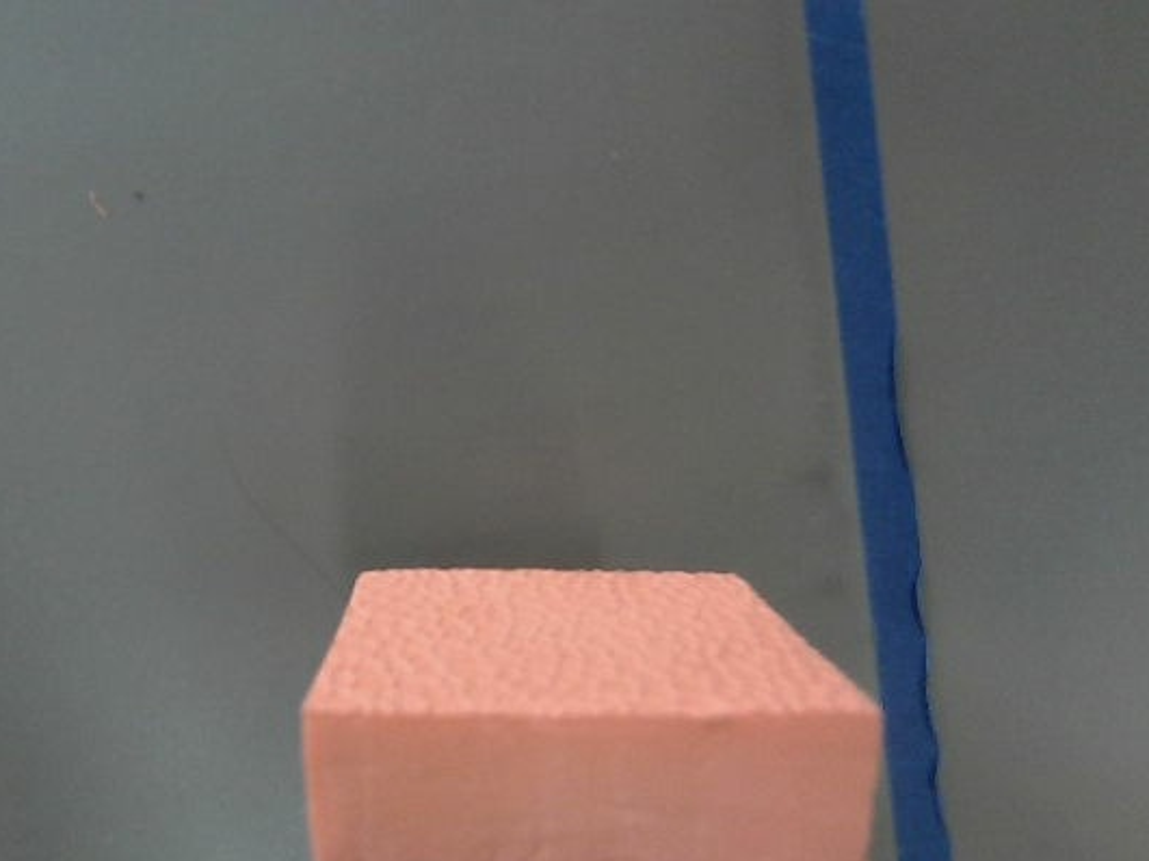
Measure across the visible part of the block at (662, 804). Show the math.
Real size: about 6.1 cm
Endpoints: (308, 804), (870, 804)
Apparent size = 870 - 308 = 562 px
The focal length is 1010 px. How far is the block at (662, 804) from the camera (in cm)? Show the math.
Depth = focal length * real size / apparent size = 1010 * 6.1 / 562 = 11.0 cm
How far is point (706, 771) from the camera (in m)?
0.109
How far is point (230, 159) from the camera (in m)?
0.175
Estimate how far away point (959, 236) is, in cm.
17.2
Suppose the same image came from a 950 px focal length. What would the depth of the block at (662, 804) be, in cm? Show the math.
Depth = focal length * real size / apparent size = 950 * 6.1 / 562 = 10.3 cm
